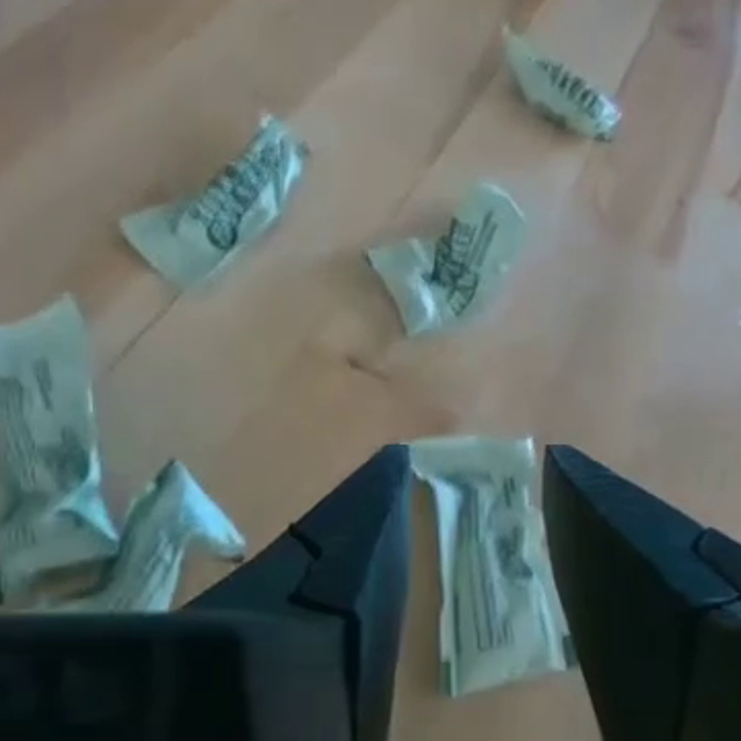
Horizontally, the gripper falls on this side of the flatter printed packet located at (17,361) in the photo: right
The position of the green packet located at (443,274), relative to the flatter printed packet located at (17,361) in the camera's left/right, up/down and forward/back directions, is 9 cm right, 2 cm up and 5 cm forward.
